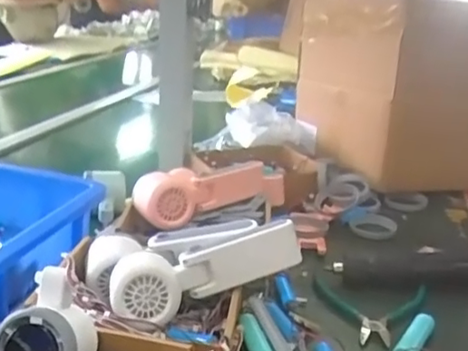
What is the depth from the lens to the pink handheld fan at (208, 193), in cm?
71.6
